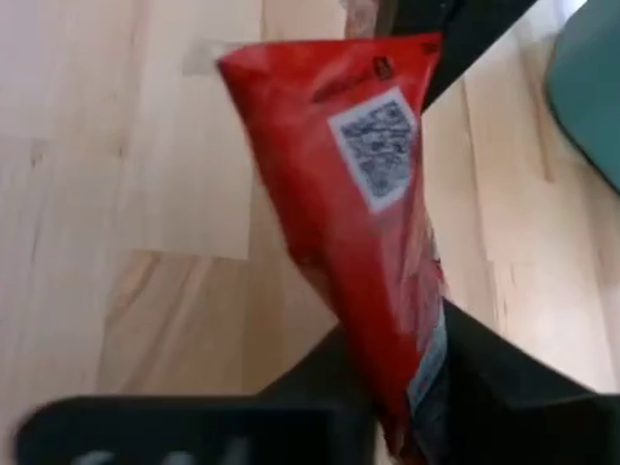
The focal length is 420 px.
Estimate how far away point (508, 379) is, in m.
0.063
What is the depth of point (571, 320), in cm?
27.4
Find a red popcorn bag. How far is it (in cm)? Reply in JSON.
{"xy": [326, 94], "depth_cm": 5.9}
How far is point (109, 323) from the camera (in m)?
0.135
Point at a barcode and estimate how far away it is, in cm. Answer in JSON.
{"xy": [375, 127], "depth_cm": 6.2}
